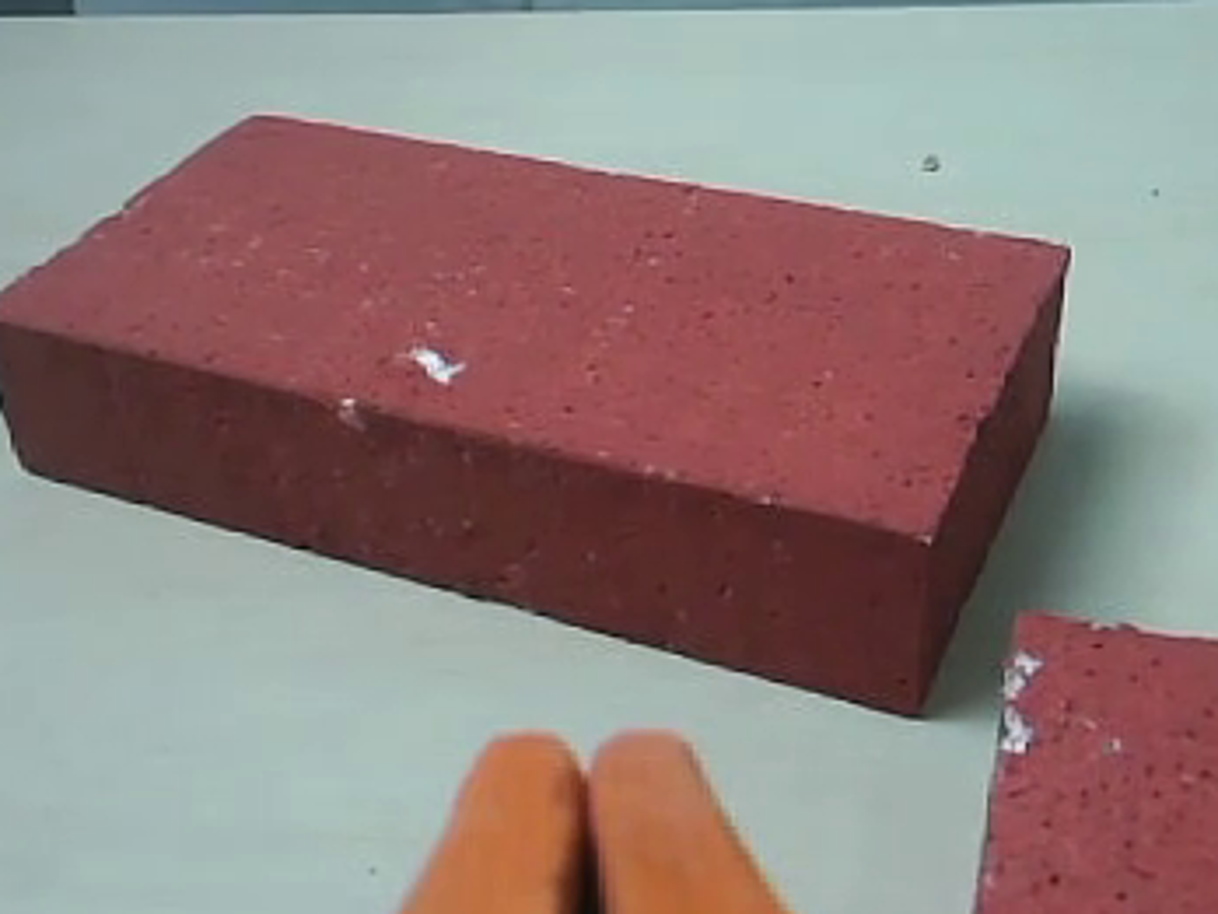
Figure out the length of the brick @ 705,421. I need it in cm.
24.2 cm
